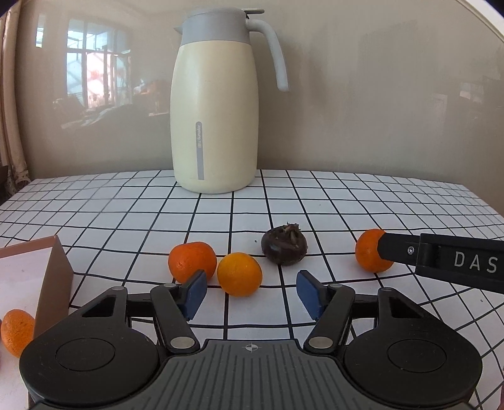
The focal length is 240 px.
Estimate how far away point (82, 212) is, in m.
0.285
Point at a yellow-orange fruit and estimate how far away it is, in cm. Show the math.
Location: (239, 273)
Endpoints: (216, 274), (262, 274)
Size in pixels = 262 - 216 = 46 px
Actual size ≈ 3.5 cm
Distance from the camera = focal length · actual size / size in pixels = 240 · 3.5 / 46 = 18.3 cm
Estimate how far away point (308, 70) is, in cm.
36.9
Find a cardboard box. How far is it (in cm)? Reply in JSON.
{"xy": [53, 274], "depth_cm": 13.6}
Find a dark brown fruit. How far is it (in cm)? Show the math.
Location: (284, 245)
Endpoints: (262, 253), (305, 239)
Size in pixels = √((305 - 262)² + (253 - 239)²) = 45 px
Actual size ≈ 4.2 cm
Distance from the camera = focal length · actual size / size in pixels = 240 · 4.2 / 45 = 22.4 cm
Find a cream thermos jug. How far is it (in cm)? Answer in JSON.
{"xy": [214, 126], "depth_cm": 28.7}
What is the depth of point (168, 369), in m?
0.048
